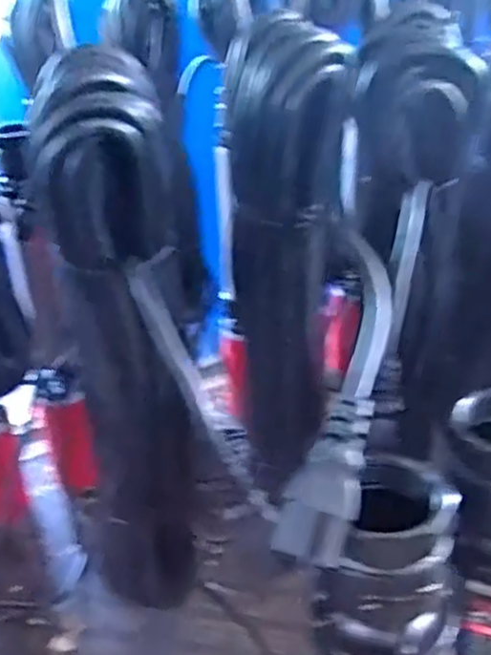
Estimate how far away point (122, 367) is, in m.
0.366
